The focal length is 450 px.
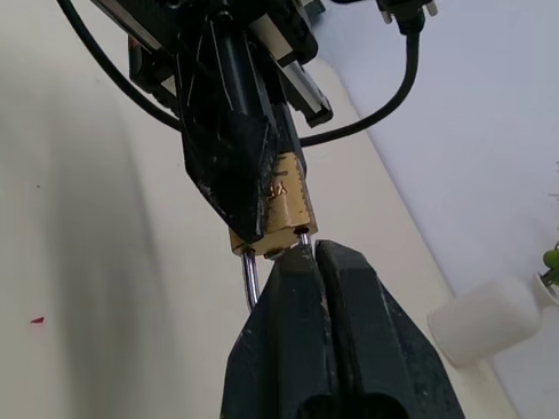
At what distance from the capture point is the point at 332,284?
7.7 centimetres

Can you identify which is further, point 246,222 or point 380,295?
point 246,222

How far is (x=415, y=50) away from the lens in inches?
7.83

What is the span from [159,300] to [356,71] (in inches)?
27.42

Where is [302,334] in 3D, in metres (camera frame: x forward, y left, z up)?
(0.067, -0.003, -0.019)

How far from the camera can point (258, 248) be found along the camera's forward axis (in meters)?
0.117

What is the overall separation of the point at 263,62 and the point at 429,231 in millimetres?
638

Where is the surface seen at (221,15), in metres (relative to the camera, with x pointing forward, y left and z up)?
(0.134, 0.017, 0.058)

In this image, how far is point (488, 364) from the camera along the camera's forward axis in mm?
633

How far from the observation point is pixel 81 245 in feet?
0.857

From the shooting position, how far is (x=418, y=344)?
70 millimetres

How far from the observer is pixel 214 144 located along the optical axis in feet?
0.390

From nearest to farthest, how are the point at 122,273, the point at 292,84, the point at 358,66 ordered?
the point at 292,84
the point at 122,273
the point at 358,66

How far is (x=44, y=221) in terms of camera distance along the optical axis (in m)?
0.253

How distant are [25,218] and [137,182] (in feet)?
0.302

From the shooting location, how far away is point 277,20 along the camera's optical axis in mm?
141

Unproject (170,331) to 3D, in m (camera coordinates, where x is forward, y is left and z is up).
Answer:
(0.271, 0.066, -0.074)

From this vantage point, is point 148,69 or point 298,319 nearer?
point 298,319

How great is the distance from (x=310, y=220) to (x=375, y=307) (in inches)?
1.81

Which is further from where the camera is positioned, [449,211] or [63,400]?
[449,211]

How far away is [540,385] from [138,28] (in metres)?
0.661

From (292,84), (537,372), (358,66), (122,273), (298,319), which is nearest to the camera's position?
(298,319)

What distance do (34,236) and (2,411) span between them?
0.093 m
